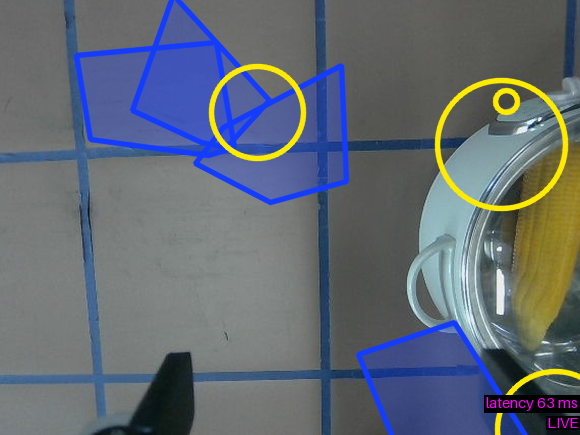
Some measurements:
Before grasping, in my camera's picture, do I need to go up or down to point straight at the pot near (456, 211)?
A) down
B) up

B

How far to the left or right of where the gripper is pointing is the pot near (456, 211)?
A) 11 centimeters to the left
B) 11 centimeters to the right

B

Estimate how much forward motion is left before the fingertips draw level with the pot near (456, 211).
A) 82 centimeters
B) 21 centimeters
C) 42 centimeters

B

